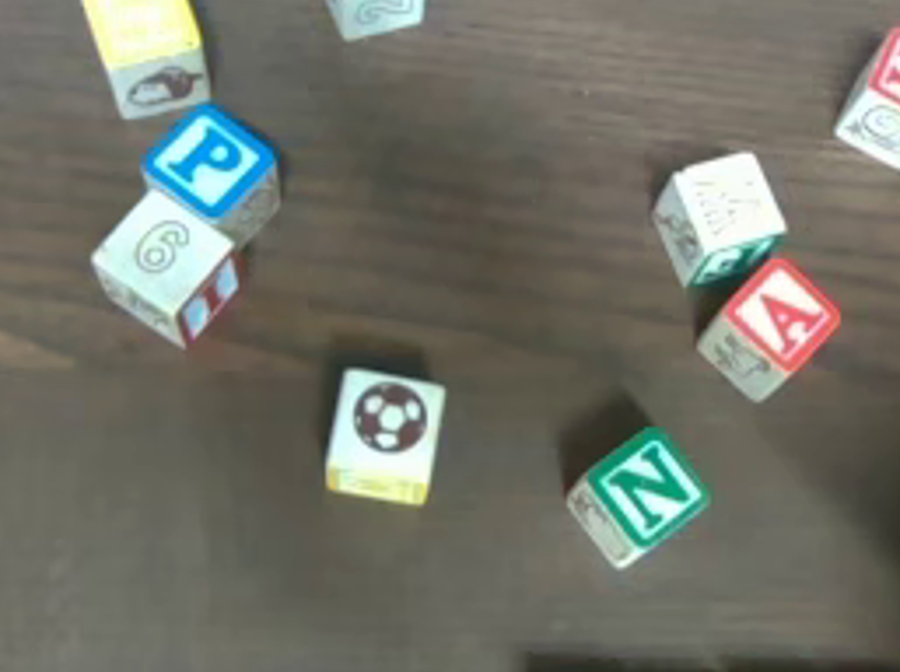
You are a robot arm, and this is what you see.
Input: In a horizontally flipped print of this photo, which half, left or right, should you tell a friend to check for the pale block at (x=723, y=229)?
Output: Left.
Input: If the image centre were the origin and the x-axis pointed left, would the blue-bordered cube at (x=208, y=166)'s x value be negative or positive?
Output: Positive.
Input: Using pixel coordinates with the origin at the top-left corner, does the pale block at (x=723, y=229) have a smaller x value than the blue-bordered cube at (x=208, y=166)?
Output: No.
